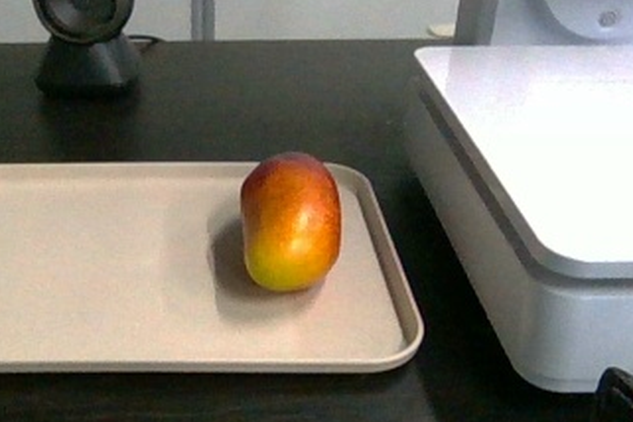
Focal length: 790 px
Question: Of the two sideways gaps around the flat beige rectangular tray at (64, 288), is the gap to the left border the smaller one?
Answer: yes

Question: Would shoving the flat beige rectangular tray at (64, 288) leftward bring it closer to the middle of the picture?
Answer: no

